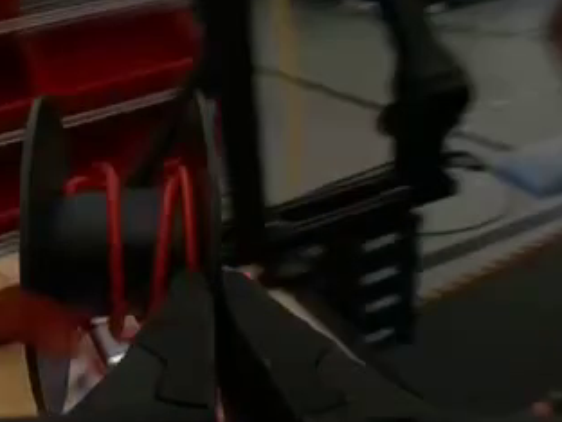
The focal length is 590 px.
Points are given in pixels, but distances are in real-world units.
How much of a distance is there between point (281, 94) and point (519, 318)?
2614mm

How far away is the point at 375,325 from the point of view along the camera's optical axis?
0.773 metres

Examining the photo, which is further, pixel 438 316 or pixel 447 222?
pixel 447 222

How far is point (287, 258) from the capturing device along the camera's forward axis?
65.0 cm

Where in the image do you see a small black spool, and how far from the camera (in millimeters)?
(119,220), 119 millimeters

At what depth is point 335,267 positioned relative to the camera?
0.709 m

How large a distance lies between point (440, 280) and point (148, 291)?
186.9 cm

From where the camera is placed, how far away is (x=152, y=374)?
65 mm

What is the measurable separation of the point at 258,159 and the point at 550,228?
1.815m

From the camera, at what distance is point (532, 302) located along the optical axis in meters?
1.790

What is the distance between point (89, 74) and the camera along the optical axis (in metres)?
1.853

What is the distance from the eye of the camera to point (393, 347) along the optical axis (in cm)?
80.3

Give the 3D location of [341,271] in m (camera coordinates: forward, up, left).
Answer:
(0.716, -0.071, -0.067)

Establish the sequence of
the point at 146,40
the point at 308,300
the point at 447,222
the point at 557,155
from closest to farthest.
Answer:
the point at 308,300 → the point at 557,155 → the point at 146,40 → the point at 447,222

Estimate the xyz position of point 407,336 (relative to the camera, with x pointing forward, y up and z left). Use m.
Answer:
(0.811, -0.164, -0.160)

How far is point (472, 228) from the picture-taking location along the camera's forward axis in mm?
2239

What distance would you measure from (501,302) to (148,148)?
1.476 m

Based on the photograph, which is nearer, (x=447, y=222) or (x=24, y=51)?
(x=24, y=51)
